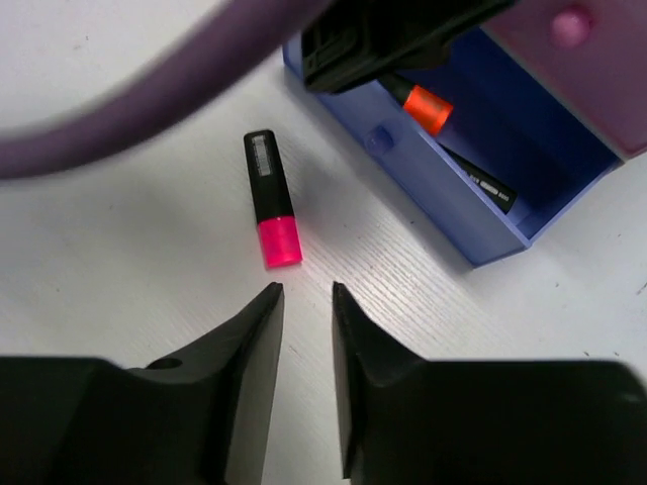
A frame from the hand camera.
Judging from the image, how far is the blue drawer near (435,193) from the pink-capped marker near (271,212)?
A) 0.069 meters
B) 0.026 meters
C) 0.113 meters
D) 0.042 meters
C)
From this photo, how wide is the pink-capped marker near (271,212)?
A) 0.025 meters
B) 0.044 meters
A)
